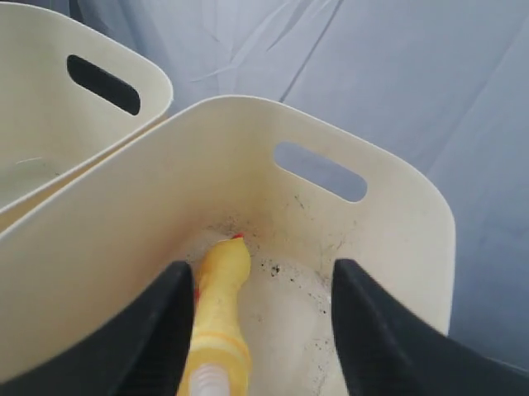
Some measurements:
How big is the sideways gap from the hand to the white ribbed tube, and which way (cm)? 2.6 cm left
Would you say the end effector should go up or down, in its camera view, to point directly at the white ribbed tube? down
What's the along-axis gap between the gripper tips and the white ribbed tube (cm)? 4.9 cm
